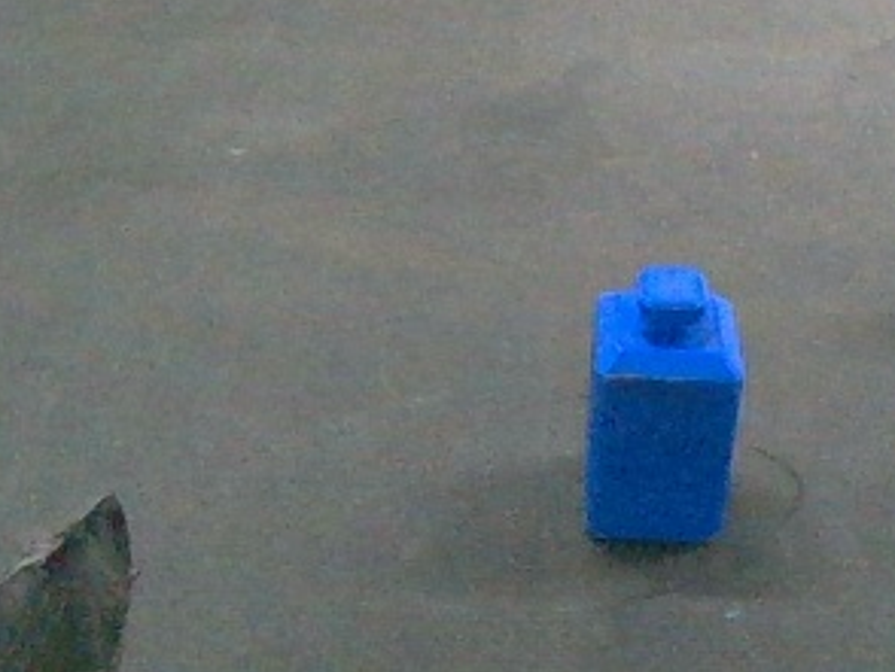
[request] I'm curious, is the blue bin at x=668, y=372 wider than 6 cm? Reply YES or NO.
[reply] NO
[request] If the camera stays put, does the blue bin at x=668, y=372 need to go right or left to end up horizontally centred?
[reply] left
